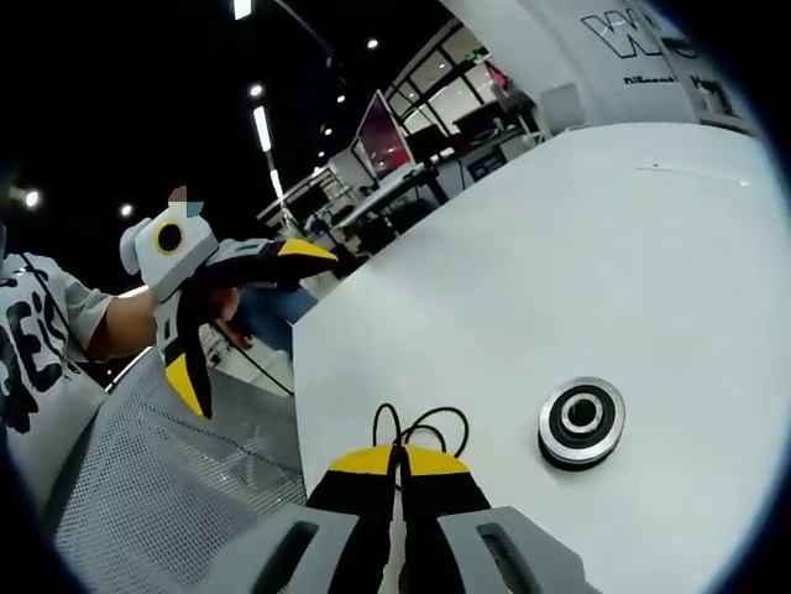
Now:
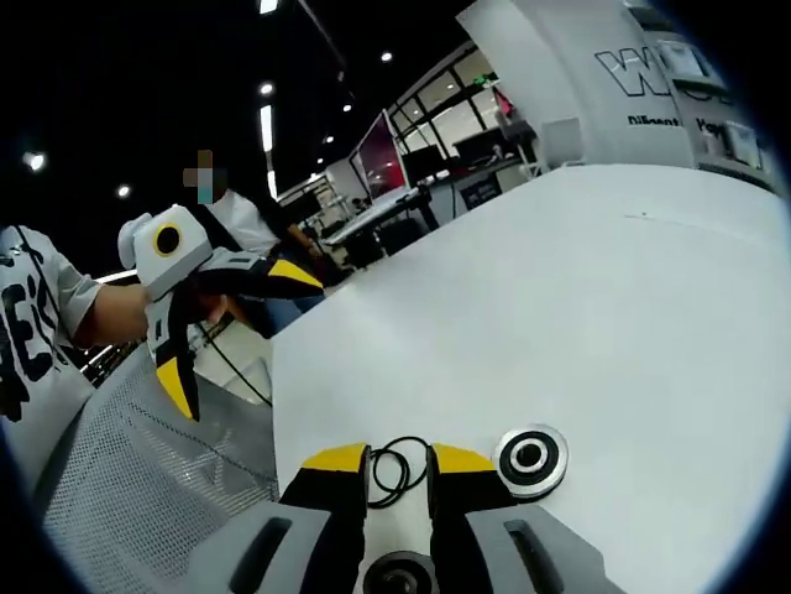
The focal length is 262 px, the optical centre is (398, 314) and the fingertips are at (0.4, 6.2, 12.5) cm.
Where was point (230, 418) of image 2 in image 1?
[249, 412]
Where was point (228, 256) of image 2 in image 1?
[235, 246]
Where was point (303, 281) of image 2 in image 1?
[316, 255]
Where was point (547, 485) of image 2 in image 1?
[604, 447]
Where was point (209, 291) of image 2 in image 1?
[218, 285]
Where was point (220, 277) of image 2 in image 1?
[228, 268]
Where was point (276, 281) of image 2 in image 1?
[287, 260]
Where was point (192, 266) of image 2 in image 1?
[198, 261]
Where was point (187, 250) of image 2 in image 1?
[191, 246]
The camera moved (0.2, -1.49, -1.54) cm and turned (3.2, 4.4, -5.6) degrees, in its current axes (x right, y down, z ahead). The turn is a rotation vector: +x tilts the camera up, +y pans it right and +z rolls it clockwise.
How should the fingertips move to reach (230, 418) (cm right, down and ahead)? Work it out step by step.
In image 1: (249, 412)
Lens distortion: too large to triangulate
Depth ~ 25.5 cm
Right of the camera ~ -20.6 cm
Down from the camera ~ 12.7 cm
From the fingertips = (right, down, depth) - fingertips = (-20.6, 12.7, 25.5) - (0.4, 6.2, 12.5) = (-21.0, 6.5, 13.0) cm
Is that point where the fingertips would close? no
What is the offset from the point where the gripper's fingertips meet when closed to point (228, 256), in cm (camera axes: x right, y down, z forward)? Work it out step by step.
In image 1: (235, 246)
Lens distortion: too large to triangulate
Depth ~ 20.3 cm
Right of the camera ~ -15.9 cm
Down from the camera ~ -5.4 cm
From the fingertips = (right, down, depth) - fingertips = (-15.9, -5.4, 20.3) - (0.4, 6.2, 12.5) = (-16.3, -11.6, 7.8) cm
Is that point where the fingertips would close? no
